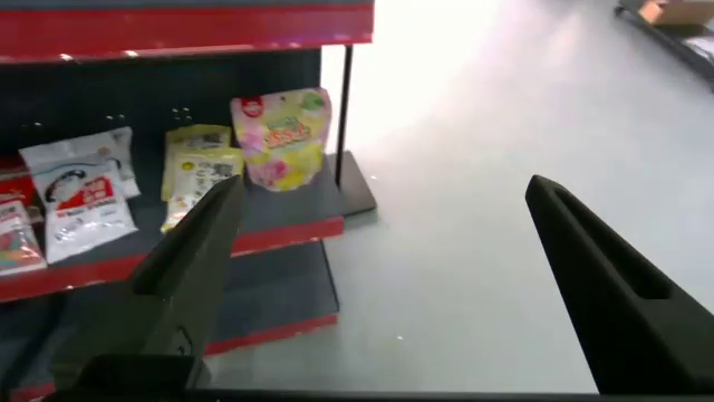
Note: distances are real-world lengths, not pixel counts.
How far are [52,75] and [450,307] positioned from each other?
1.178 m

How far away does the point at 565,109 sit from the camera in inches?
75.63

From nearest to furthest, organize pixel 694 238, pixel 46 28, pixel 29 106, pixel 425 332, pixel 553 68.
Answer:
pixel 46 28
pixel 29 106
pixel 425 332
pixel 694 238
pixel 553 68

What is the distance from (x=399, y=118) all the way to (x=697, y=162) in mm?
1566

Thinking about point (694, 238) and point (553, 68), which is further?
point (553, 68)

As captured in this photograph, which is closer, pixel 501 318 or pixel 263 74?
pixel 263 74

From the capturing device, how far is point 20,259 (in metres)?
0.595

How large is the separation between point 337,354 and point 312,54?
0.825m

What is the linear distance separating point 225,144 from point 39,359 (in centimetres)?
69.4

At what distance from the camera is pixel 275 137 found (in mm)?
656

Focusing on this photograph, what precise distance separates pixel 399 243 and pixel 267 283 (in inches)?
19.38

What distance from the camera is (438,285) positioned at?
1.265 meters

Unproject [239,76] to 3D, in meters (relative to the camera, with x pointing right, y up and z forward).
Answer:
(-0.246, 0.265, 0.764)

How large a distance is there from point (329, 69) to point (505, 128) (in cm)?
90.6

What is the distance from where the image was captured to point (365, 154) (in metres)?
1.557

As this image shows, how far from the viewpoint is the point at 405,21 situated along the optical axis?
6.941ft

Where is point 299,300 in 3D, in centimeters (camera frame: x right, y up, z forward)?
(-16.7, -28.0, 106.1)

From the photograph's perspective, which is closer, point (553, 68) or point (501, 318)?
point (501, 318)

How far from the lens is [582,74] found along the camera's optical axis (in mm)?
2114

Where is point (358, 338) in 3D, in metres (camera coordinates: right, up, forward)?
(0.004, -0.411, 1.122)

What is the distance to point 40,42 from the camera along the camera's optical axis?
0.321 metres

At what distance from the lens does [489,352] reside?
3.805 feet

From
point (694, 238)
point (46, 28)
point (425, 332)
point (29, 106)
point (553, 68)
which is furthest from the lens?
point (553, 68)
